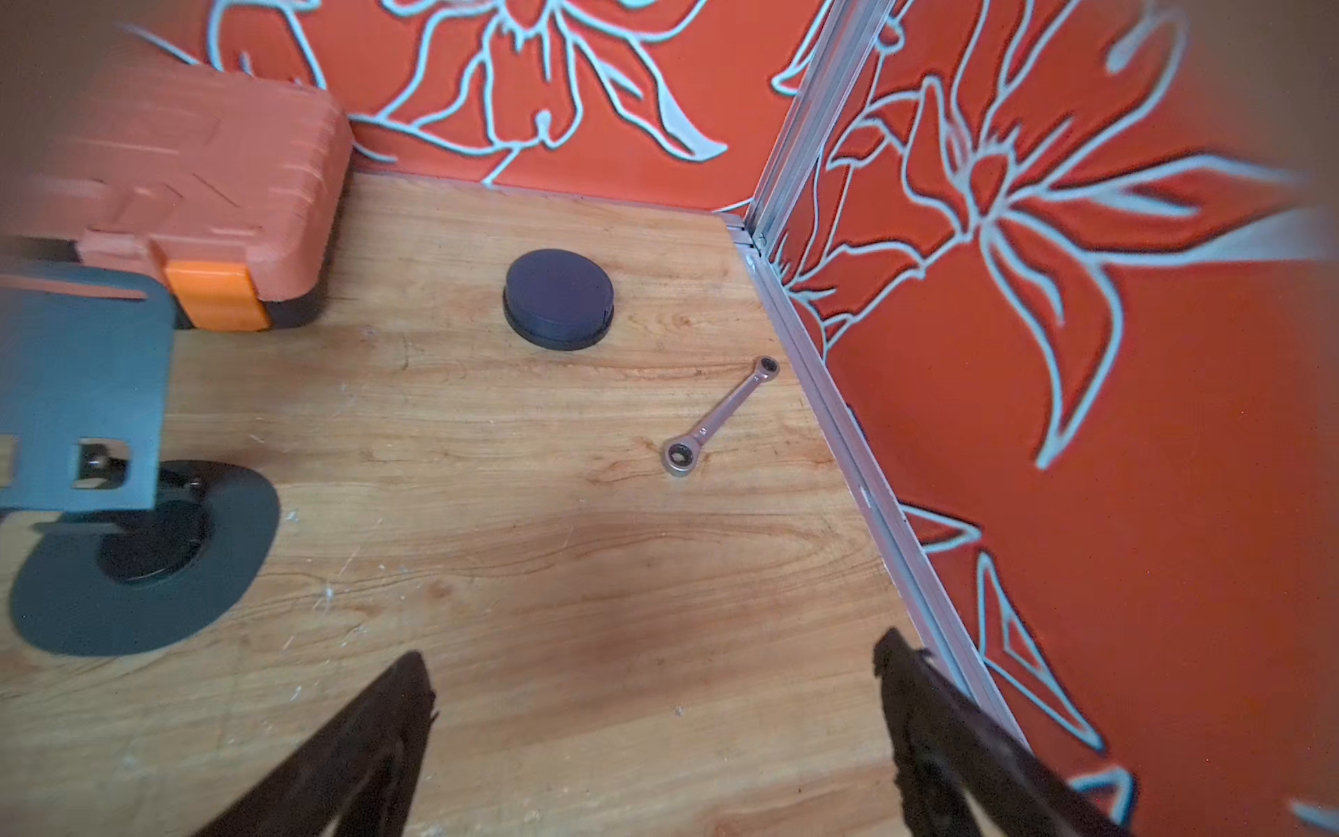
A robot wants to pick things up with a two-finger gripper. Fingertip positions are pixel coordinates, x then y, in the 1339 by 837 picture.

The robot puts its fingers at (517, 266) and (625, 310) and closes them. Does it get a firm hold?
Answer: Yes

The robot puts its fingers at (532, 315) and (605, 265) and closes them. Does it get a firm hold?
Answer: No

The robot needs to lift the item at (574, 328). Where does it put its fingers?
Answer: [[499, 294], [618, 318]]

